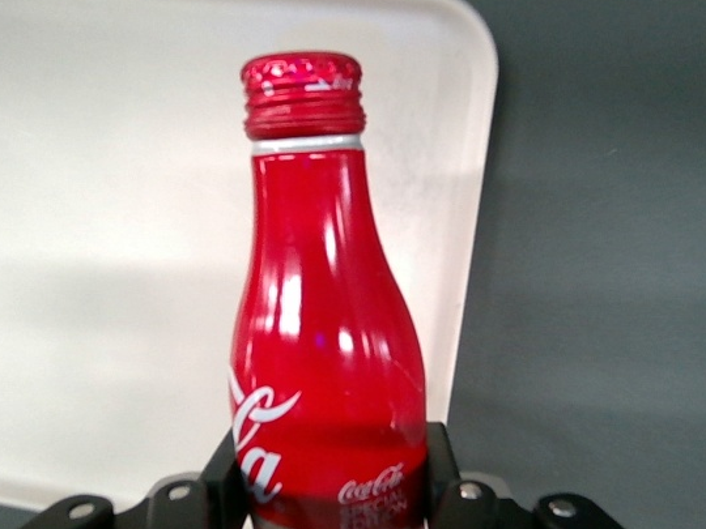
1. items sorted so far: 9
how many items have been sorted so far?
9 items
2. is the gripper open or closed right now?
closed around the bottle
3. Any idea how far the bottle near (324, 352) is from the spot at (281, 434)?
21 millimeters.
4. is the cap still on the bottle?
yes, the cap is still on.
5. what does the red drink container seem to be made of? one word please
metal
